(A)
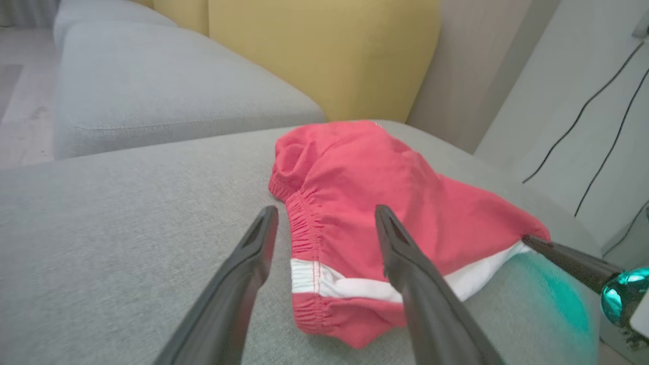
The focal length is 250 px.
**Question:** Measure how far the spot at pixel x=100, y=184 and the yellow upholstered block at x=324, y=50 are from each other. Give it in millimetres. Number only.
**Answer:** 639

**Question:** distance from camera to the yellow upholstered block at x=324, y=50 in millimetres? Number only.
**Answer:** 683

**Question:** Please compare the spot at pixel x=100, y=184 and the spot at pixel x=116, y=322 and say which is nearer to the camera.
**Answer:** spot at pixel x=116, y=322

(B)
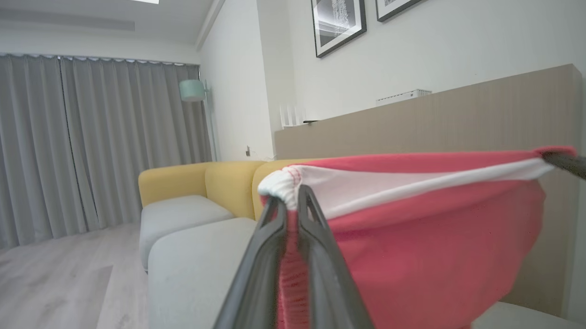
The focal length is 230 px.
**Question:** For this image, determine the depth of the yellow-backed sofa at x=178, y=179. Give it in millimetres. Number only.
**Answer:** 2358

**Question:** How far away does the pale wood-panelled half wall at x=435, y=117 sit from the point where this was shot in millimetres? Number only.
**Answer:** 802

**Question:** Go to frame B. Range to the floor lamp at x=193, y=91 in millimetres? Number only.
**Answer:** 2732

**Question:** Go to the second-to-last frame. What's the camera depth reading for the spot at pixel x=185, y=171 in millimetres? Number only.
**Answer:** 256

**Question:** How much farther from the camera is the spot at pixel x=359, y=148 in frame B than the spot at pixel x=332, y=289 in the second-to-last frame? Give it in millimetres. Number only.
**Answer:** 956

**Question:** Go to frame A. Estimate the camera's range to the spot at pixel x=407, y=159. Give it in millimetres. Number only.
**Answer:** 206

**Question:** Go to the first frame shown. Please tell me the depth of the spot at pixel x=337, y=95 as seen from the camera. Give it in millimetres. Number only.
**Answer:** 691

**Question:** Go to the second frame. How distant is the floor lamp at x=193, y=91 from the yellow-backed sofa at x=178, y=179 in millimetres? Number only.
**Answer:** 1105

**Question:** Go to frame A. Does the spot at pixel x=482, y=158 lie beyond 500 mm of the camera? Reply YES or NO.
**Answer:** YES

